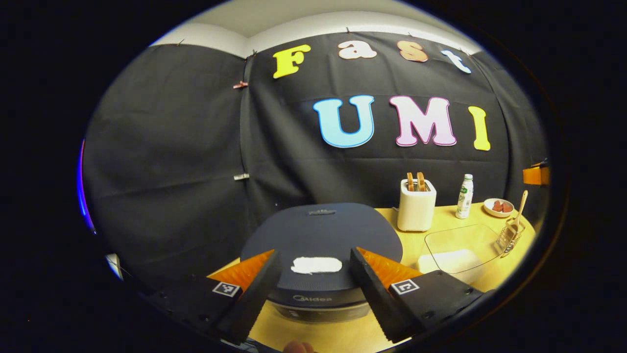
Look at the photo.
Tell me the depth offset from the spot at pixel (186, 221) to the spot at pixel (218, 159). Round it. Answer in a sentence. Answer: Behind the spot at pixel (186, 221), at a greater camera distance, sits the spot at pixel (218, 159), by 8 inches.
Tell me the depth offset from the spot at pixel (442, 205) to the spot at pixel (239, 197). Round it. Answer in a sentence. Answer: Behind the spot at pixel (442, 205), at a greater camera distance, sits the spot at pixel (239, 197), by 11 inches.
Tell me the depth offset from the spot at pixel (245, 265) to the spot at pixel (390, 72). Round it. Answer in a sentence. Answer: Behind the spot at pixel (245, 265), at a greater camera distance, sits the spot at pixel (390, 72), by 19 inches.
